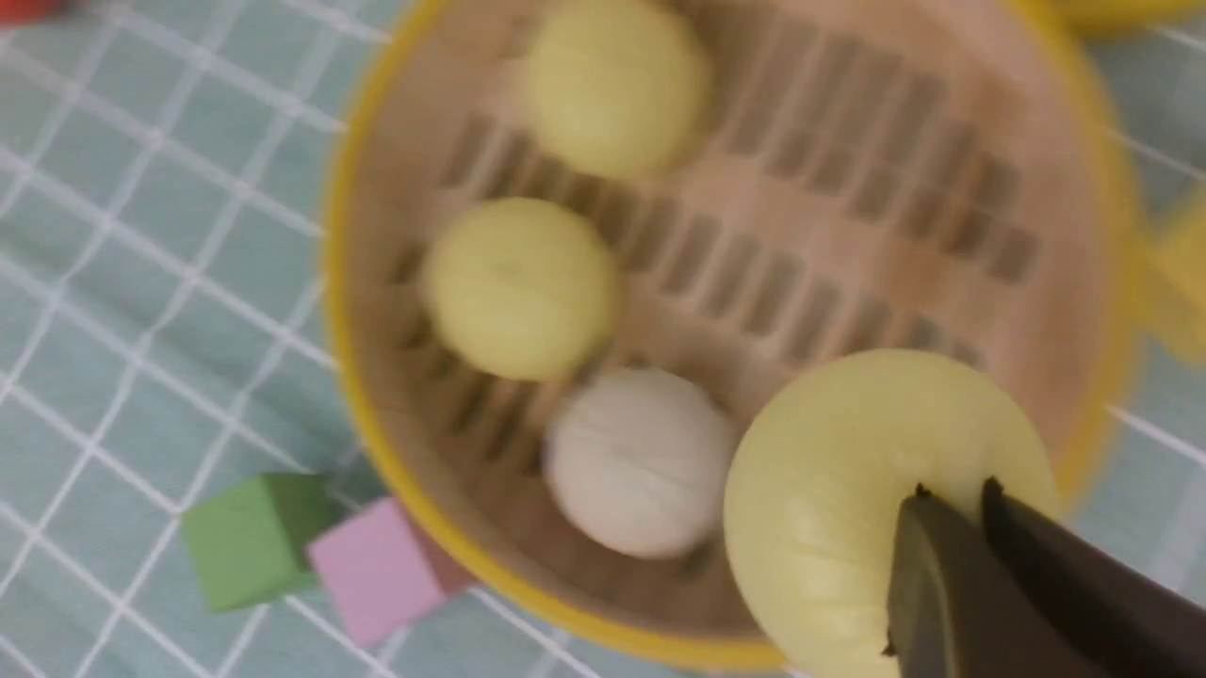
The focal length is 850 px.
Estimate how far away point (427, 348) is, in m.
0.28
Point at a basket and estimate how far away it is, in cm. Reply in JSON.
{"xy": [898, 210], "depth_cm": 26.7}
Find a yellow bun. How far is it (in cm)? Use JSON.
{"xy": [521, 271], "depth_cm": 23.9}
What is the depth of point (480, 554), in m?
0.23
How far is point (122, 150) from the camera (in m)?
0.40
